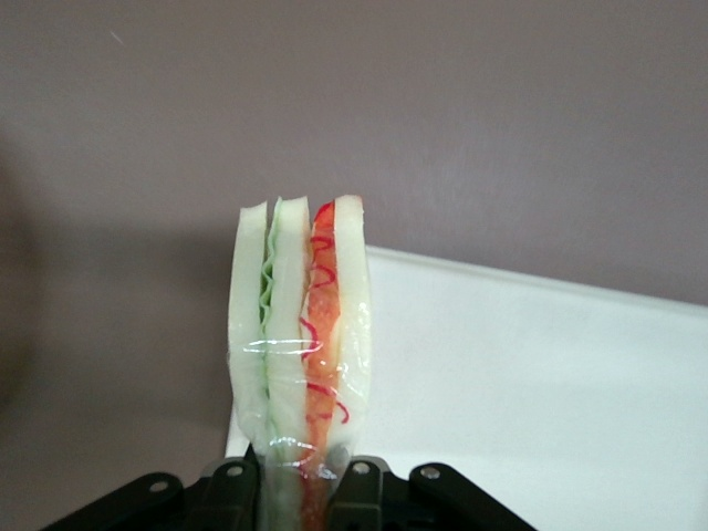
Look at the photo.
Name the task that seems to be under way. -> Picking up or moving a sandwich
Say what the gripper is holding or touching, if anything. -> The gripper is holding a sandwich in clear plastic wrap.
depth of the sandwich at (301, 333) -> 5 inches
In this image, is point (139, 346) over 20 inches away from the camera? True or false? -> False
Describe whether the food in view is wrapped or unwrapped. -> It is wrapped in clear plastic.
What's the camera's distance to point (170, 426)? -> 12 inches
